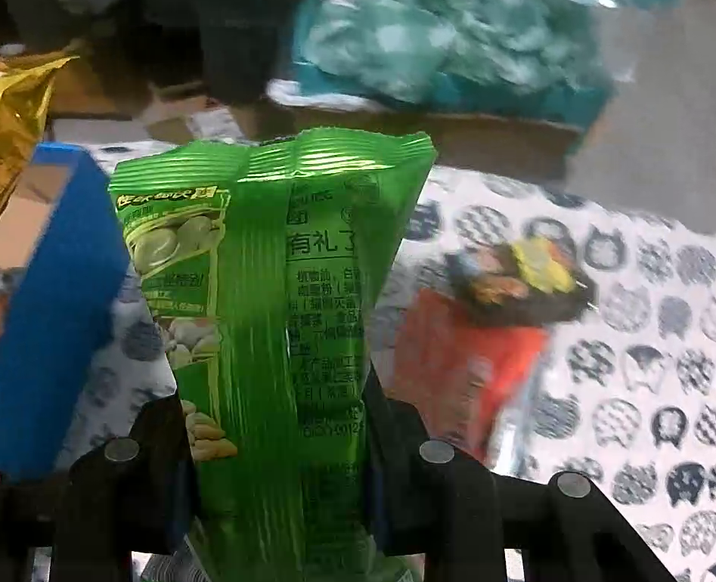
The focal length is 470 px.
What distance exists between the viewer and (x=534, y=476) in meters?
0.301

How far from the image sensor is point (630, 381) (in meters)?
0.317

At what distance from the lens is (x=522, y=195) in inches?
13.59

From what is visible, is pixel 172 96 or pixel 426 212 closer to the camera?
pixel 426 212

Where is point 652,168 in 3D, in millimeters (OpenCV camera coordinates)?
(627, -230, 809)

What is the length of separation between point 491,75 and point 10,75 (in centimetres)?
38.6

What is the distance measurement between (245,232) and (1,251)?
433mm

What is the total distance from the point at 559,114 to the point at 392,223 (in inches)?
17.52

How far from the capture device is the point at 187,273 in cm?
8.2

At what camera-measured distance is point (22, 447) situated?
0.248m

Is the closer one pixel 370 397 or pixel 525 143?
pixel 370 397

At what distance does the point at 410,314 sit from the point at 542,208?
0.436 feet

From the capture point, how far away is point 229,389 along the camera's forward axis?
3.16 inches

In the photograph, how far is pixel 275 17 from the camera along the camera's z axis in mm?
395

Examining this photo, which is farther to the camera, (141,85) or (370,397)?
(141,85)

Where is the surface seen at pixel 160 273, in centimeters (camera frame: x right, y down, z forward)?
(-3.7, -0.3, 8.2)

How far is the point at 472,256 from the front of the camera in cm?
31.7

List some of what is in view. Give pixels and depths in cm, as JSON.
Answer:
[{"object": "dark packet", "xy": [519, 286], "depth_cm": 27.7}, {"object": "orange-red snack bag", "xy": [472, 348], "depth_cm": 28.4}, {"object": "green snack bag", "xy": [274, 304], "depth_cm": 8.2}]
